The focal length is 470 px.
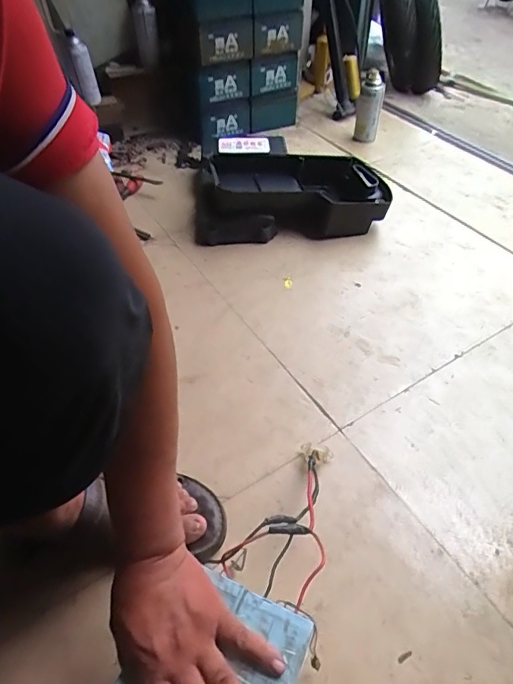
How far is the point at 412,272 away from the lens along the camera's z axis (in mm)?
973

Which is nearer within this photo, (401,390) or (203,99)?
(401,390)

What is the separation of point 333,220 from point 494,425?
21.34 inches

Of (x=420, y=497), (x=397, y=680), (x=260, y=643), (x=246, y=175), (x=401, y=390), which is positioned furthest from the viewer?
(x=246, y=175)

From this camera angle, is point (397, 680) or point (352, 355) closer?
point (397, 680)

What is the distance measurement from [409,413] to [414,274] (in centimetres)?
35.1

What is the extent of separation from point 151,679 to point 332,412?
0.433 m

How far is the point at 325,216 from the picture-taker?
40.59 inches

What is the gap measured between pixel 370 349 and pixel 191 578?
0.505 metres

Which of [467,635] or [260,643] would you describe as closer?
[260,643]

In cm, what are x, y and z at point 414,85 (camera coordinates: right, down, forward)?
(57.9, -94.0, 171.5)

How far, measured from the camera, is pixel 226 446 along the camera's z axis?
0.715 meters

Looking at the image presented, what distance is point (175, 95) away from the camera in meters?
1.308

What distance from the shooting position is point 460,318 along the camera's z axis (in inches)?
34.33

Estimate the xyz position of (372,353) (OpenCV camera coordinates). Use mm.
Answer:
(204, 20, 821)

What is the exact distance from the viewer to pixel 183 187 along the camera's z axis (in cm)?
123.1

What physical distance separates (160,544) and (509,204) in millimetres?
1157

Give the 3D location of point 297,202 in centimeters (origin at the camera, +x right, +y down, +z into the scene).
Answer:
(9.0, -30.9, 103.6)

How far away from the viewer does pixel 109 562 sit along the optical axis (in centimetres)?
53.7

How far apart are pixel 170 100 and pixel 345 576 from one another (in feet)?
4.165

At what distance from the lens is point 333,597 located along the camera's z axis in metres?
0.567

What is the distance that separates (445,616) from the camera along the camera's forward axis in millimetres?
551

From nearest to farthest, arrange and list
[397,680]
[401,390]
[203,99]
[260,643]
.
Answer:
1. [260,643]
2. [397,680]
3. [401,390]
4. [203,99]
